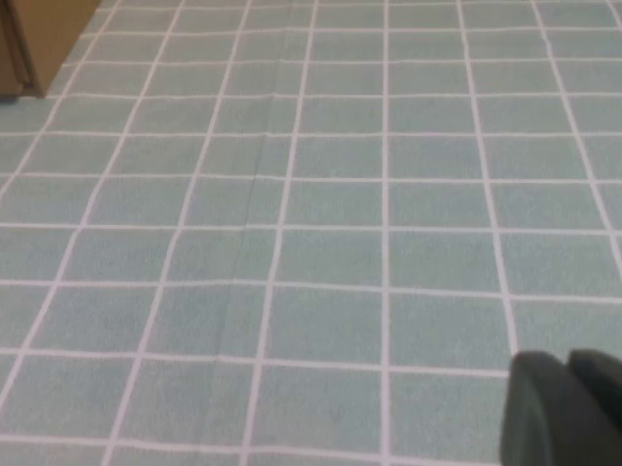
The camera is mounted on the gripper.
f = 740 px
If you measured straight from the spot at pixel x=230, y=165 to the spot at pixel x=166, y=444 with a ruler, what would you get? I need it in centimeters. 16.9
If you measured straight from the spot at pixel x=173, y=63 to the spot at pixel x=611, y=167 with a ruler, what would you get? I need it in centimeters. 26.1
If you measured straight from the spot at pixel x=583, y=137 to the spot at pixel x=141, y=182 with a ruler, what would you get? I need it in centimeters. 22.4
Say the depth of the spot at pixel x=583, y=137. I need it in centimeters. 39.0
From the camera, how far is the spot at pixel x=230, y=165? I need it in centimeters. 38.5
